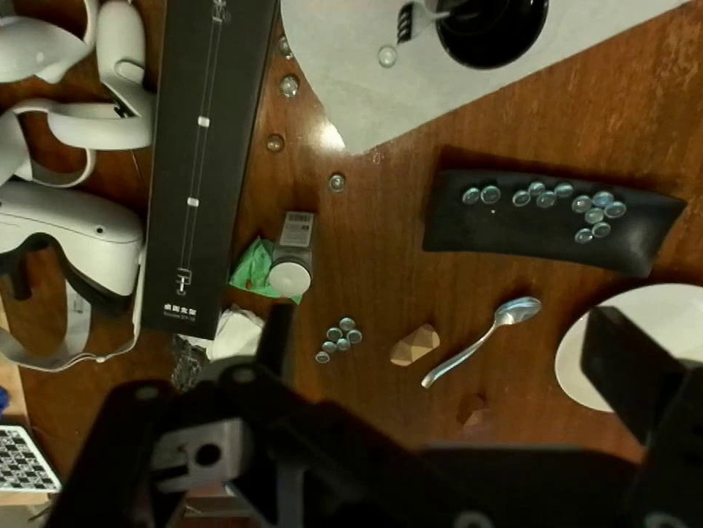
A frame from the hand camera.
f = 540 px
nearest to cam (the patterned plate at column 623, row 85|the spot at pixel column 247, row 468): not in view
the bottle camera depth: 535 millimeters
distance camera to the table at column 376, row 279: 659 millimeters
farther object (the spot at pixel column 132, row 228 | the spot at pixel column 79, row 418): the spot at pixel column 79, row 418
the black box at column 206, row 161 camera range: 501 millimeters
